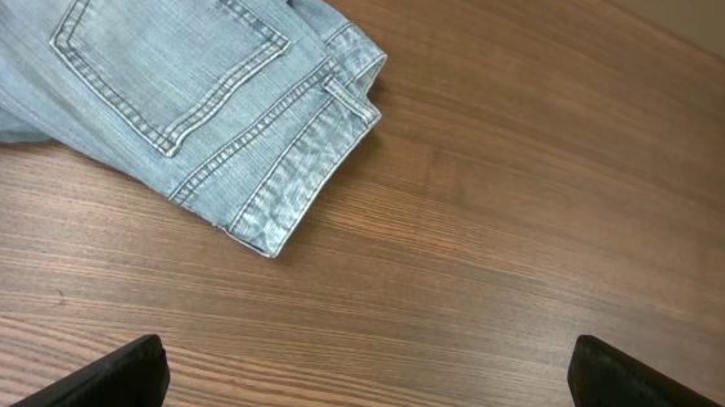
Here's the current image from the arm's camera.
The surface at [571, 98] is at a depth of 48 centimetres.
The surface at [501, 227] and the surface at [571, 98] sit about 19 centimetres from each other.
Going straight from the surface at [445, 221] to the surface at [575, 1] covers 34 centimetres.
